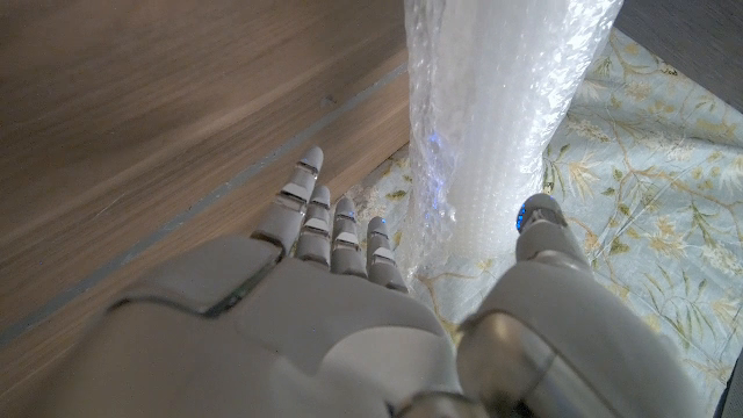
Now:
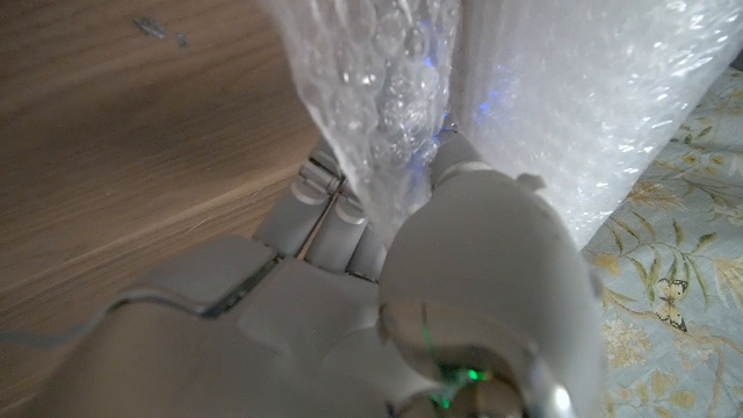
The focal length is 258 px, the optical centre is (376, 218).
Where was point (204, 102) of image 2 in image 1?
[93, 42]
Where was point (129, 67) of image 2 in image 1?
out of view
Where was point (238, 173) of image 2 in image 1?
[154, 135]
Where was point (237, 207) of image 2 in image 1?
[158, 176]
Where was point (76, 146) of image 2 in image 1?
out of view
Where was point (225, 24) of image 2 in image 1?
out of view
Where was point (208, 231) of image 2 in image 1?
[124, 211]
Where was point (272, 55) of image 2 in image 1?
out of view
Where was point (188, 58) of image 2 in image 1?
out of view
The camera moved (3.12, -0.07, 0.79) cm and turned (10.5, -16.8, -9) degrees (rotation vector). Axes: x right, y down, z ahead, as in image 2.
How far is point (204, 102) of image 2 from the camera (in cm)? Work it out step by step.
Same point in image 1: (93, 42)
Lens distortion: small, but non-square pixels can throw off triangulation
Estimated depth: about 18.5 cm
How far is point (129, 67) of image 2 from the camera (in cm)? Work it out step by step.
Same point in image 1: out of view, so can't triangulate
Estimated depth: about 15.3 cm
